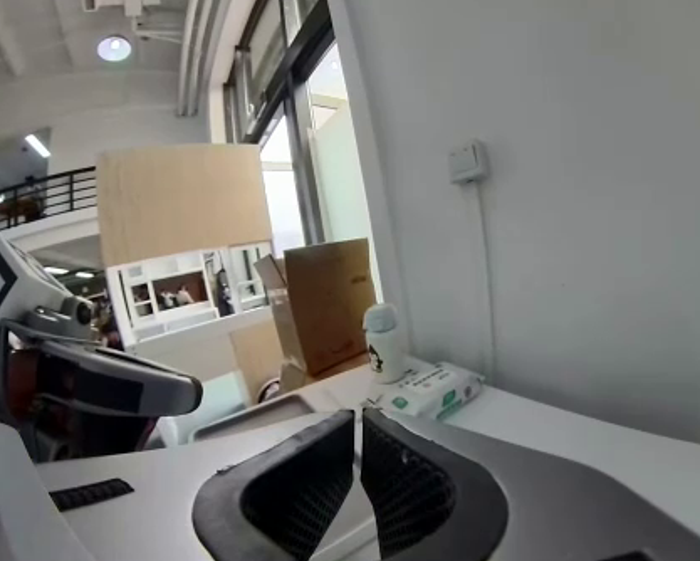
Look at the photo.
- Check whether the distance from the camera to pixel (178,118) is below 300 cm.
= no
- Which one's nearer, the bottle near (383,335) or pixel (279,277)?
= bottle near (383,335)
- How far away from the viewer does pixel (566,293) sit (centimetres)? Roughly is fine. Number only.
= 40
- Is pixel (573,212) more than 23 cm from where the picture was taken?
= yes
- How far away from the viewer does pixel (261,66) sit (centimetres)? Roughly is fine. Number only.
= 235
- How far does pixel (242,269) lie from the point of view of this shot (centimetres)? Roughly is fine. Number only.
= 374
- Pixel (507,355) is how far from the camera (centimetres)? Roughly is fine. Number only.
= 53
